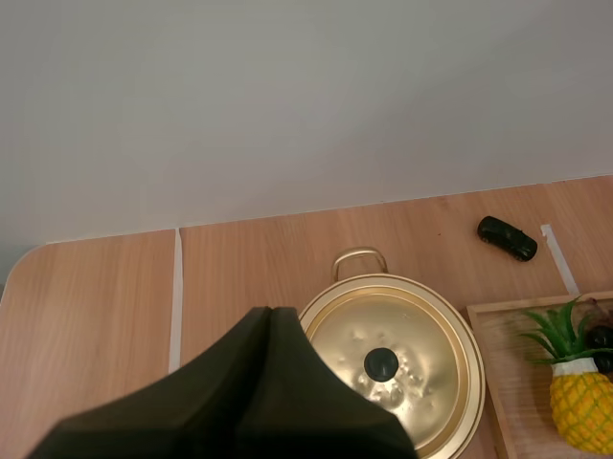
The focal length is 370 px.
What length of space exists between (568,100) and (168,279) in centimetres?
46.6

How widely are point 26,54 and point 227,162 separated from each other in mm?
172

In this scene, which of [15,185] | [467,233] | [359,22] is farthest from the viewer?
[467,233]

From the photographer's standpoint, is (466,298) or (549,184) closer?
(466,298)

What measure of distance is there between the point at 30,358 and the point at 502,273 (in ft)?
1.805

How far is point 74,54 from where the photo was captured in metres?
0.248

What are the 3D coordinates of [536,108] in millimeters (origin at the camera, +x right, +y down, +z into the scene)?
(211, -114, 348)

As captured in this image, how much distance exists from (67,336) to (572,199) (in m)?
0.634

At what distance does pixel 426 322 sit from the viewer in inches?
13.40

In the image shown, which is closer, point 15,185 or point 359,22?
point 359,22

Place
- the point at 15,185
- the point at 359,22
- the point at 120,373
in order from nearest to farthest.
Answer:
the point at 359,22 < the point at 15,185 < the point at 120,373

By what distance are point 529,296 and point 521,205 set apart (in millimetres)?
120

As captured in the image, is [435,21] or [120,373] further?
[120,373]

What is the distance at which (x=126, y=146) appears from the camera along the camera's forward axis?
1.101ft

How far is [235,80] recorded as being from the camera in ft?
0.930

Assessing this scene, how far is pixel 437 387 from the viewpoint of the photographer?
313 millimetres

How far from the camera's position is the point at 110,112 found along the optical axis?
0.297 metres

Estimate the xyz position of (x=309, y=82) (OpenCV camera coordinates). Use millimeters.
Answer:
(-3, -115, 293)

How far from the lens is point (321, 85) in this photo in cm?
29.6

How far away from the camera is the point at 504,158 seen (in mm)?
419

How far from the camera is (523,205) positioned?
1.524ft

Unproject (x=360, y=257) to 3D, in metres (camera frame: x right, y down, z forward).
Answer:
(0.057, 0.035, 0.449)

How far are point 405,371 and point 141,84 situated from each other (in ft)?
1.029
